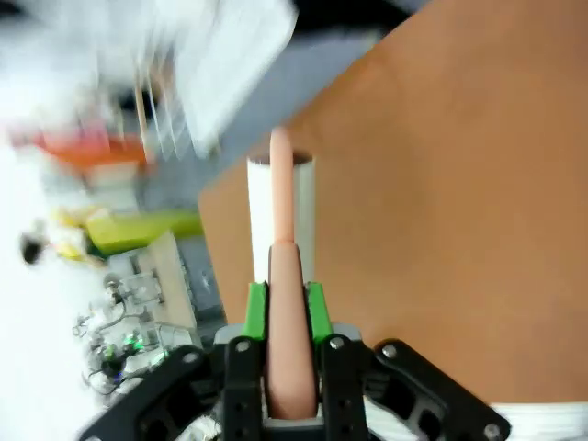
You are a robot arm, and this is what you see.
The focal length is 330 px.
What is the distance between the camera and pixel (201, 303) in inches?
Answer: 95.3 in
Guess how far the table seen at (440, 201) is from the lens. [inches]
Answer: 17.2 in
Looking at this photo, what's the depth of the white roll seen at (262, 209) in inches?
Answer: 7.6 in
What depth would a depth sensor at the camera report for pixel (327, 125) in inches?
Answer: 23.3 in
Please report the distance between the lens and pixel (5, 198). [inches]
Answer: 139.5 in
Which of these two is further from the camera: pixel (575, 259), pixel (445, 41)?
Answer: Pixel (445, 41)
